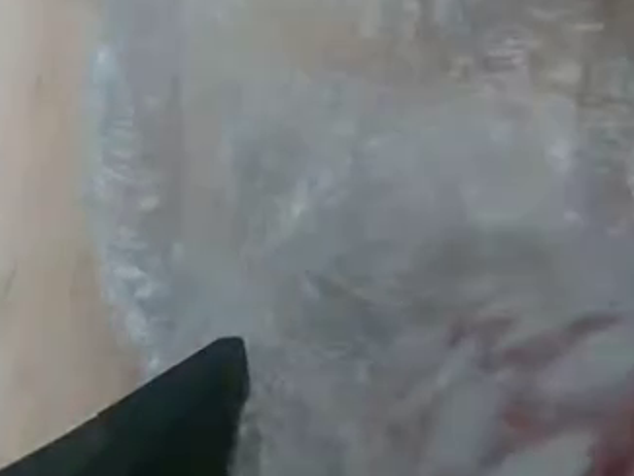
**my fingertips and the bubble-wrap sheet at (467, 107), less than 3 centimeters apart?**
No.

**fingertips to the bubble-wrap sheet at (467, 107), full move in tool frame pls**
Right by 1.9 centimeters, then up by 3.8 centimeters, then forward by 3.0 centimeters.

